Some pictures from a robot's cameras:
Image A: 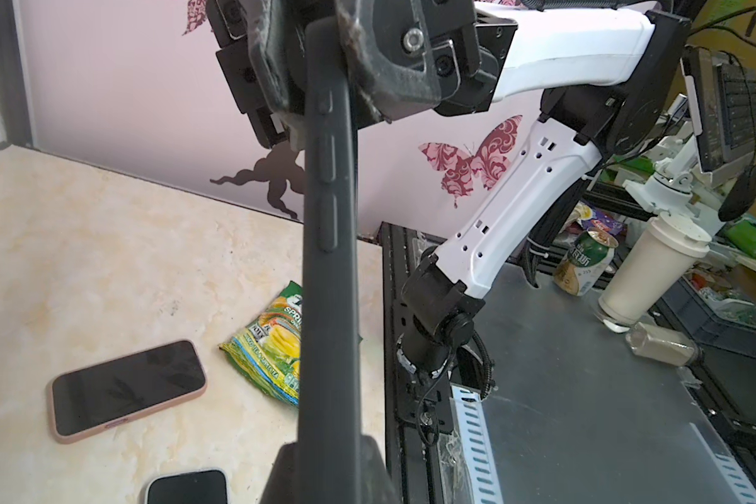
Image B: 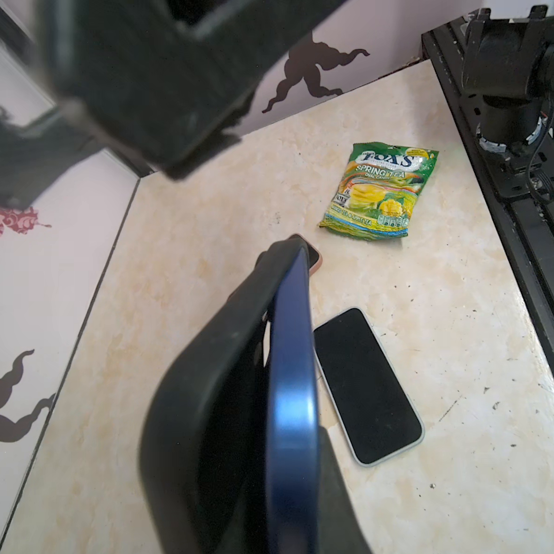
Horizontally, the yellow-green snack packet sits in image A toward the left.
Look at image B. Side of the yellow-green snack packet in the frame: right.
